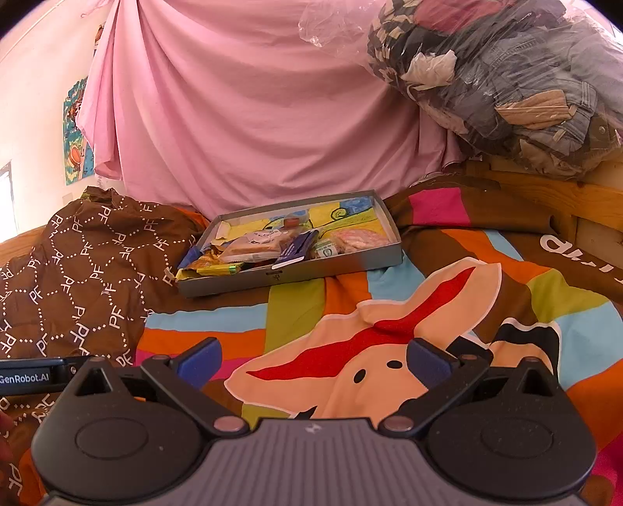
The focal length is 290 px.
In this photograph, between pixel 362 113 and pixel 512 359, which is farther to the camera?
pixel 362 113

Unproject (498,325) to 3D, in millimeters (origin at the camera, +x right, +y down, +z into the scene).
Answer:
(149, 45, 197)

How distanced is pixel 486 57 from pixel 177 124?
25.73 inches

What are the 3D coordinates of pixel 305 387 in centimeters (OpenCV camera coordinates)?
(-0.9, 11.5, 26.8)

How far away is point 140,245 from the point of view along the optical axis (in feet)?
1.53

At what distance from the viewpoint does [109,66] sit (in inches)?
19.77

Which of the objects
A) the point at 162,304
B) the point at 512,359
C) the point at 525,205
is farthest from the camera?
the point at 162,304

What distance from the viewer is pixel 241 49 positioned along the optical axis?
1.756 ft

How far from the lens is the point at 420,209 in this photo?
407 mm

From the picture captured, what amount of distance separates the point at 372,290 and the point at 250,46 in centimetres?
64.5

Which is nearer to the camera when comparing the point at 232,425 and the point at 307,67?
the point at 232,425

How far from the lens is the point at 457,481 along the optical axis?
36 millimetres

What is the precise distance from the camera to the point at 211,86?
0.56 m

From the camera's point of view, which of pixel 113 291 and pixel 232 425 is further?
pixel 113 291

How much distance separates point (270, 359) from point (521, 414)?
0.959 ft

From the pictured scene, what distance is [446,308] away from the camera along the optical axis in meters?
0.26

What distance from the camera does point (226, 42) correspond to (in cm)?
52.6

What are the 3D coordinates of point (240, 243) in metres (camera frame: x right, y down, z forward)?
(-0.112, -0.040, 0.429)

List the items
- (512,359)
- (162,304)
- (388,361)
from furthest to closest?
(162,304)
(388,361)
(512,359)

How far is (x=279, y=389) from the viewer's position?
10.48 inches

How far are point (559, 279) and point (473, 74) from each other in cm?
32.3

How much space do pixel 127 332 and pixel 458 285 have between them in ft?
1.38

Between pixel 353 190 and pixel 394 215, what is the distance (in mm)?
184
